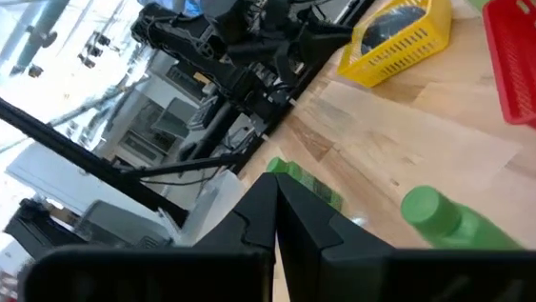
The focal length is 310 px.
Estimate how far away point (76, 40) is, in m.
3.716
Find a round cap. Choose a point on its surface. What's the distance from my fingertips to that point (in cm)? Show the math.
Where the fingertips would meet: at (276, 184), depth ≈ 10.9 cm
Round cap: at (430, 211), depth ≈ 15.1 cm
Ahead = object depth - fingertip depth = 15.1 - 10.9 = 4.2 cm
Right of the fingertips ≈ 8.0 cm
Down from the fingertips ≈ 2.1 cm
Distance = √(ahead² + right² + down²) = √(4.2² + 8.0² + 2.1²) = 9.3 cm
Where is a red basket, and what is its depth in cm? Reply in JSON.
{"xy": [517, 11], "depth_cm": 26.5}
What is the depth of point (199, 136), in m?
1.235
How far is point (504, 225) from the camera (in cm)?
21.0
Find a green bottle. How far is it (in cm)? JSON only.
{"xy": [451, 226], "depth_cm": 15.1}
